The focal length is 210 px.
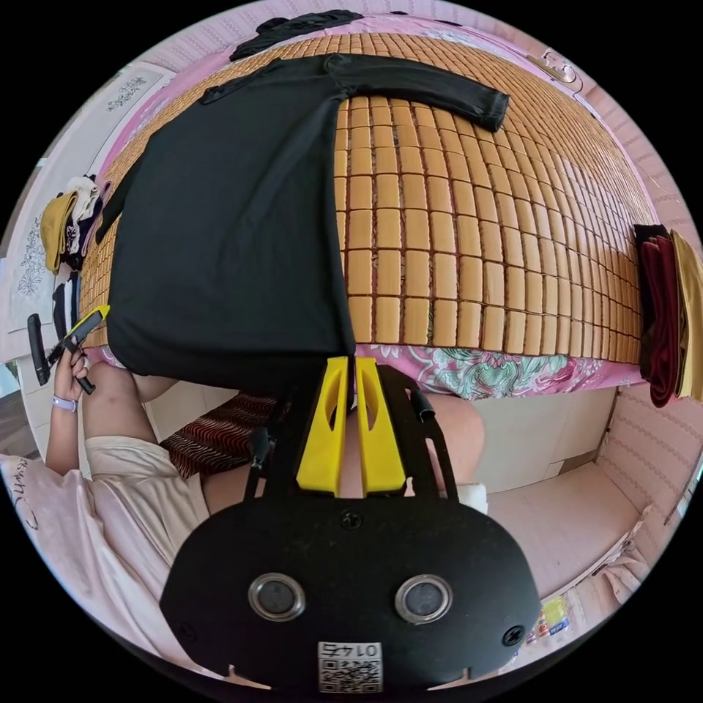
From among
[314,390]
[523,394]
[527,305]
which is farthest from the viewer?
[523,394]

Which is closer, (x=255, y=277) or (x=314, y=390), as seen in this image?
(x=314, y=390)

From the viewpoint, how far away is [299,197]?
141mm

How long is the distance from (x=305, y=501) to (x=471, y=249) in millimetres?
186

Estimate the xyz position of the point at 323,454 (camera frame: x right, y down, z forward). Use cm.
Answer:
(-0.9, 3.3, 6.6)

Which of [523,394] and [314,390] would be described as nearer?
[314,390]

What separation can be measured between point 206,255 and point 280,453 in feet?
0.585

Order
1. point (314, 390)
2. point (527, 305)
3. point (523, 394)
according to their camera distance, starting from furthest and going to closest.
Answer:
point (523, 394)
point (527, 305)
point (314, 390)

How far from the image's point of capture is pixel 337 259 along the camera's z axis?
14.5 centimetres

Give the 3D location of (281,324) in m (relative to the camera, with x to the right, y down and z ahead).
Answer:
(-0.053, -0.027, 0.156)

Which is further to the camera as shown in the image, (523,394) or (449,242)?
(523,394)

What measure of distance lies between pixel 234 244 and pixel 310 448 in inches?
6.77

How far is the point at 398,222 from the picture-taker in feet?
0.450

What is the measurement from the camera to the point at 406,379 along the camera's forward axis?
0.319 feet

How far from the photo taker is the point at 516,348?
0.142 meters

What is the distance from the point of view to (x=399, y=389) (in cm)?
9.1

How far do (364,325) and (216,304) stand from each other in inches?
4.92

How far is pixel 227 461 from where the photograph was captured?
0.289 m

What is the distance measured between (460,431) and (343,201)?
0.716 ft

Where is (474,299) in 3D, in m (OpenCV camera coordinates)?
(0.098, -0.047, 0.140)

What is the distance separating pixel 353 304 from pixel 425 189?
11.7 centimetres

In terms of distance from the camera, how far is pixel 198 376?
16.5 cm

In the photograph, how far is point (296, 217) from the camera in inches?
5.69
